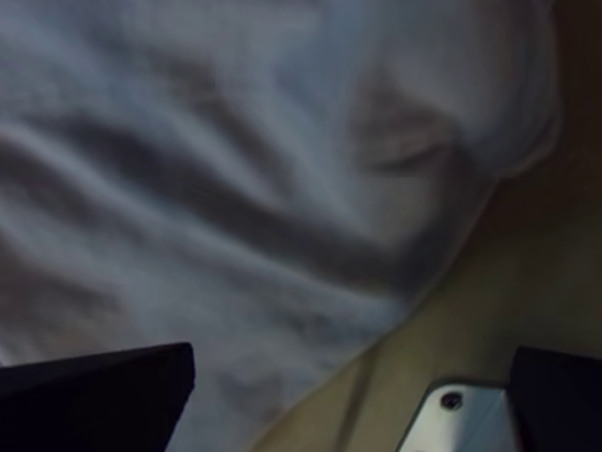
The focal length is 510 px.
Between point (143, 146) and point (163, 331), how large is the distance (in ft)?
0.209

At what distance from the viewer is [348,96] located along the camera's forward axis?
89 mm

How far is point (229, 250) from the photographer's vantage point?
0.431 feet

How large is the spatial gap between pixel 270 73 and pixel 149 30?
0.091 ft

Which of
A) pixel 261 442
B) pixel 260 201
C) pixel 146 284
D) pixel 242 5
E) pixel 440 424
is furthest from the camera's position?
pixel 261 442

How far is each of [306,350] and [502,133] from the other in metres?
0.090

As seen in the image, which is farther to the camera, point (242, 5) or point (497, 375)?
point (497, 375)

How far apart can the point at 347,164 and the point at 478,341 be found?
0.079 metres

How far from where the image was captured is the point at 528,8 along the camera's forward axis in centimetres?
8.0

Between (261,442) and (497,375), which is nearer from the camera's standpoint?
(497,375)

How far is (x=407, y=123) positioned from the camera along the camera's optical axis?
0.299 ft

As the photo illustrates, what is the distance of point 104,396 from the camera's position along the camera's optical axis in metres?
0.075

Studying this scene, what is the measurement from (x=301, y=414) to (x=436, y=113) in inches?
4.92

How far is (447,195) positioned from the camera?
0.109 meters

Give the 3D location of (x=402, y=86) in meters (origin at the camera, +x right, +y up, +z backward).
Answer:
(0.017, 0.024, -0.085)

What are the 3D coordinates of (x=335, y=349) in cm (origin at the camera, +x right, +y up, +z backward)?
(1.0, -3.7, -14.9)

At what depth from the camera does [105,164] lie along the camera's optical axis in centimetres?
12.1

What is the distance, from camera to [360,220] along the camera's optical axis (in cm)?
11.9

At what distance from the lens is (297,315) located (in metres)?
0.142

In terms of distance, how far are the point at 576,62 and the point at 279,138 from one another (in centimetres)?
6.9

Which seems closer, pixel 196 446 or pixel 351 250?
pixel 351 250

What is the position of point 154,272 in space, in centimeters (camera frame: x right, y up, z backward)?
(-4.2, -1.3, -13.9)

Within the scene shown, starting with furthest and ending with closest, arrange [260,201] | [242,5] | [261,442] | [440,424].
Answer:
[261,442]
[440,424]
[260,201]
[242,5]
